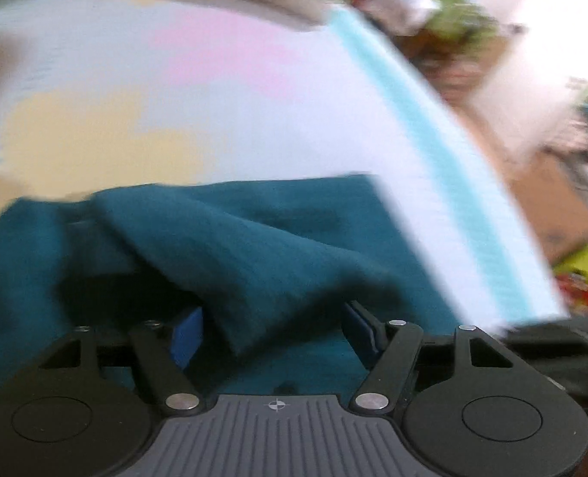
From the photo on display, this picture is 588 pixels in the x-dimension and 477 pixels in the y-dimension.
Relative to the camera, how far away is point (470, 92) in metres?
2.08

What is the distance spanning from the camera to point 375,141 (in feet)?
1.45

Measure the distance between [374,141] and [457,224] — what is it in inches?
6.88

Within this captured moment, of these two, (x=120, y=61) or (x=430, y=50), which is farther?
(x=430, y=50)

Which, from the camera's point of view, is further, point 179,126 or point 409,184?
point 409,184

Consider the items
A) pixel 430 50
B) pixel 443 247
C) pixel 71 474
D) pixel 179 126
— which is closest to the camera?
pixel 71 474

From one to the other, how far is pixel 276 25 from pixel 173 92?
13.36 inches

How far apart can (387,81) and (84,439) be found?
719 millimetres

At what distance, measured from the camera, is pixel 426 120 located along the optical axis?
23.40 inches

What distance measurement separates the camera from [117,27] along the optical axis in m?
0.34

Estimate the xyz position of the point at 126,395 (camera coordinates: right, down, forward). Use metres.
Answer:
(-0.036, 0.034, 0.057)

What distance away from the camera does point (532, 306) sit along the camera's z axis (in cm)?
45.5

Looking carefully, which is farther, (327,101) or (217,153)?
(327,101)

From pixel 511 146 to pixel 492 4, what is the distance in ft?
3.54

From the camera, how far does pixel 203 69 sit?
35.8 centimetres

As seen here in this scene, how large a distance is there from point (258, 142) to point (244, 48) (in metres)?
0.21

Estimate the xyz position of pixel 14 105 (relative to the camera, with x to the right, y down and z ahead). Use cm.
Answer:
(-28.1, -13.4, 21.2)

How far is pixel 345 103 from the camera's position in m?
0.46

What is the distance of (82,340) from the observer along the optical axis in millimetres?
78

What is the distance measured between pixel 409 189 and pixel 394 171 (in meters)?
0.03

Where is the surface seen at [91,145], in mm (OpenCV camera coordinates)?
(-180, -84, 239)

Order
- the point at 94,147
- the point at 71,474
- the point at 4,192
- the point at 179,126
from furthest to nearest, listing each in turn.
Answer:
the point at 179,126
the point at 94,147
the point at 4,192
the point at 71,474

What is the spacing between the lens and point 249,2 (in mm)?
546
